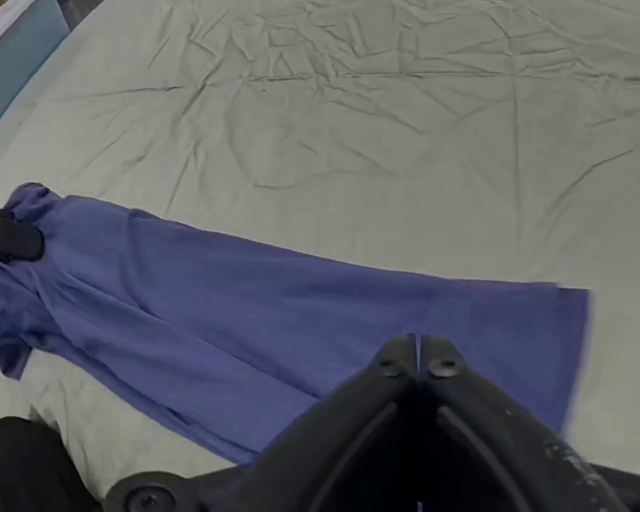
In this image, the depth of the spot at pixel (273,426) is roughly 227 mm.
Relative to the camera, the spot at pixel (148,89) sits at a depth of 497 mm.
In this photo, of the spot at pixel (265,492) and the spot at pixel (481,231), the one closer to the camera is the spot at pixel (265,492).
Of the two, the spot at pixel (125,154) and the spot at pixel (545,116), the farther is the spot at pixel (125,154).
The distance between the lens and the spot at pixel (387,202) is 295 mm.
